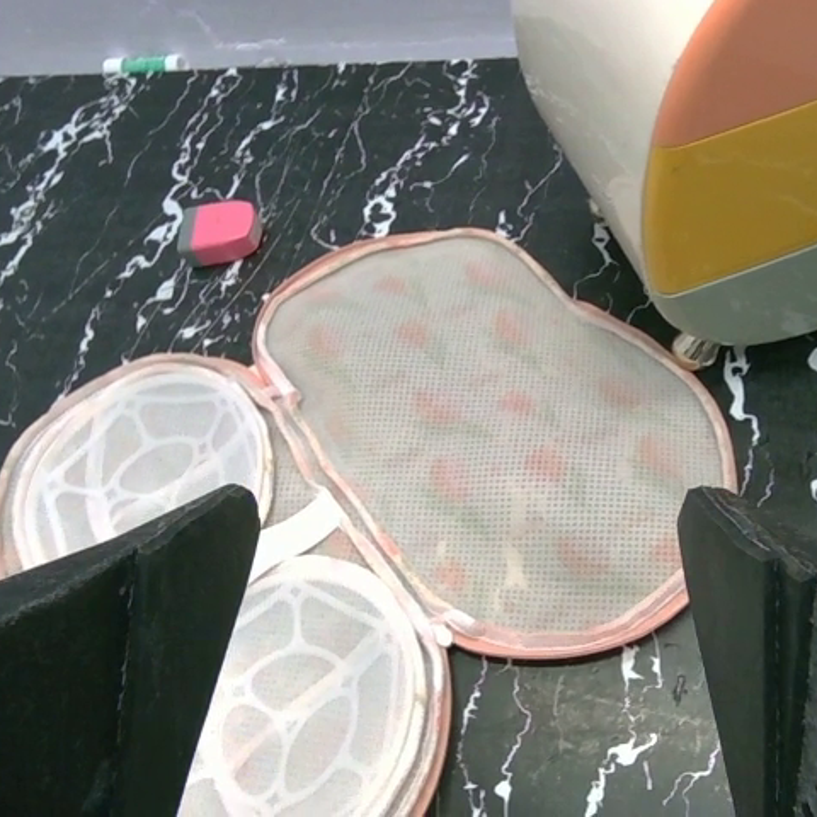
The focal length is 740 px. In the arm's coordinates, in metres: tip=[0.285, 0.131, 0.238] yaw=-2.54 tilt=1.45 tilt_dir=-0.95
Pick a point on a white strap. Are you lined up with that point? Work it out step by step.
White strap: pixel (286, 540)
Going straight down, the gripper lands at: (571, 713)
Gap right in the picture ≈ -0.142 m
Gap up in the picture ≈ 0.089 m
Picture right, in the arm's axes = (cos(yaw), sin(yaw)) = (cos(-2.54), sin(-2.54)) = (-0.824, -0.566)
Picture up, in the arm's axes = (-sin(yaw), cos(yaw)) = (0.566, -0.824)
Move = gap right × picture right + gap up × picture up = -0.142 × (-0.824, -0.566) + 0.089 × (0.566, -0.824) = (0.167, 0.007) m
New position = tip + move = (0.285, 0.131) + (0.167, 0.007) = (0.452, 0.138) m
Length of the move = √(0.167² + 0.007²) = 0.167 m
Lined up (within 0.02 m)? 0.167 ≥ 0.02, so no
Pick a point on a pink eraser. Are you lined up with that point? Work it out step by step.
Pink eraser: pixel (222, 230)
Going straight down, the gripper lands at: (571, 713)
Gap right in the picture ≈ -0.218 m
Gap up in the picture ≈ 0.319 m
Picture right, in the arm's axes = (cos(yaw), sin(yaw)) = (cos(-2.54), sin(-2.54)) = (-0.824, -0.566)
Picture up, in the arm's axes = (-sin(yaw), cos(yaw)) = (0.566, -0.824)
Move = gap right × picture right + gap up × picture up = -0.218 × (-0.824, -0.566) + 0.319 × (0.566, -0.824) = (0.360, -0.139) m
New position = tip + move = (0.285, 0.131) + (0.360, -0.139) = (0.645, -0.008) m
Length of the move = √(0.360² + (-0.139)²) = 0.386 m
Lined up (within 0.02 m)? 0.386 ≥ 0.02, so no
